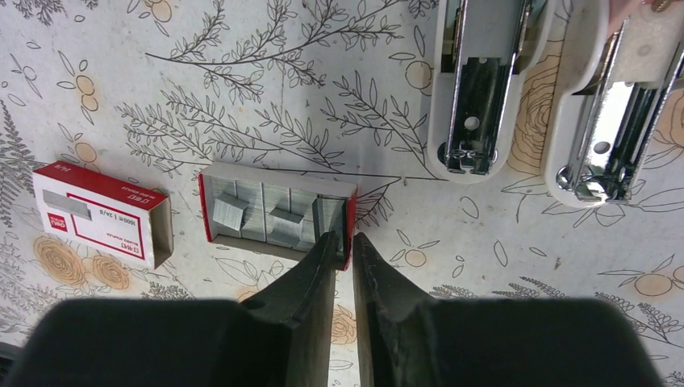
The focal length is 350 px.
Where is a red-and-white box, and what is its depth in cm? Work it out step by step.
Position in the image: (98, 210)
Endpoints: (35, 191), (172, 236)
Size in pixels = sqrt((172 - 35)^2 + (236 - 191)^2) = 144 px
Physical size: about 7.0 cm
Distance = focal length * physical size / size in pixels = 350 * 7.0 / 144 = 17.0 cm
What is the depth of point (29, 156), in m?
0.189
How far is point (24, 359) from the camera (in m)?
0.030
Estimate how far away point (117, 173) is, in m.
0.178
